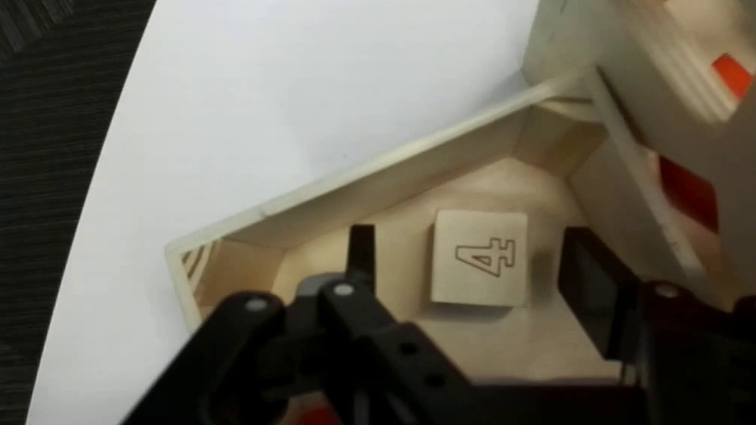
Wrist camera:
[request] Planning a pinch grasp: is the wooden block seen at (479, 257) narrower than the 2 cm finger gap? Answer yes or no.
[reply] no
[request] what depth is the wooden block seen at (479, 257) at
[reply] Estimated at 18.9 cm.
